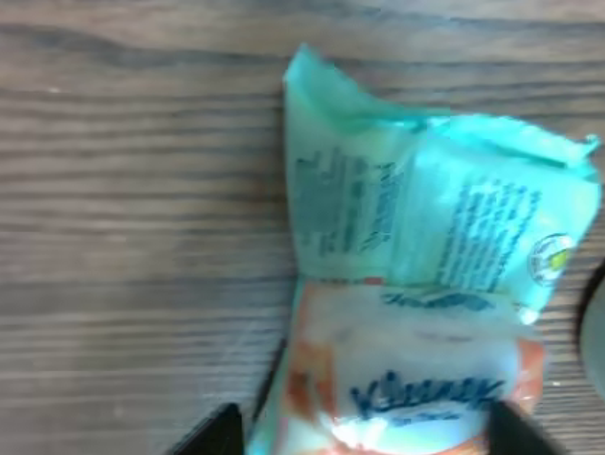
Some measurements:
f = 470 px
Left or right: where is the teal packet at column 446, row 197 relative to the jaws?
right
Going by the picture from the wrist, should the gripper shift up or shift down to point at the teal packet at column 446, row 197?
up
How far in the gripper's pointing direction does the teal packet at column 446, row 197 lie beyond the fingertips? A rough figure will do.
23 mm
